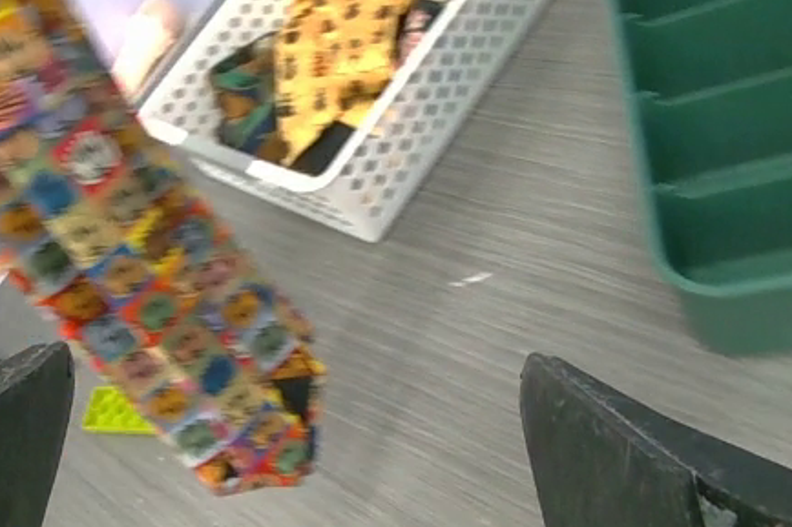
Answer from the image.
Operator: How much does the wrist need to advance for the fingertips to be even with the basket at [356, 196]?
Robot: ~271 millimetres
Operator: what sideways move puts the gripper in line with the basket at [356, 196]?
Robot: 34 millimetres right
